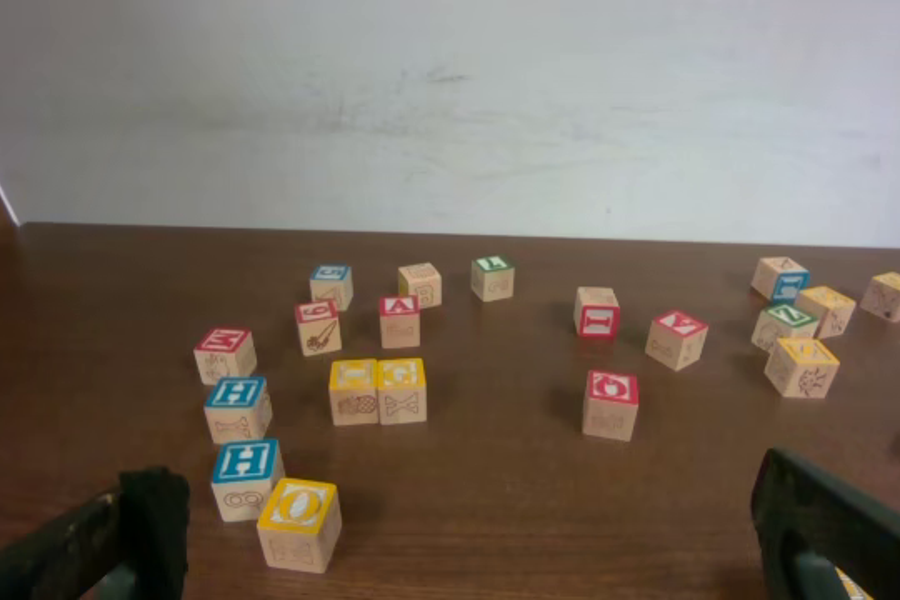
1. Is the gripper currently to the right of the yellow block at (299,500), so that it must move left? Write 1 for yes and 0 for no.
1
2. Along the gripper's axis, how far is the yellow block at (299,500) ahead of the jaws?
Only counting the approach direction, the yellow block at (299,500) is forward of the fingertip plane by 12.3 cm.
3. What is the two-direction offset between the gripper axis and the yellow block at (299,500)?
In the tool frame, pointing the fingers straight at the yellow block at (299,500) calls for a shift of 7.5 cm to the left and 13.1 cm down.
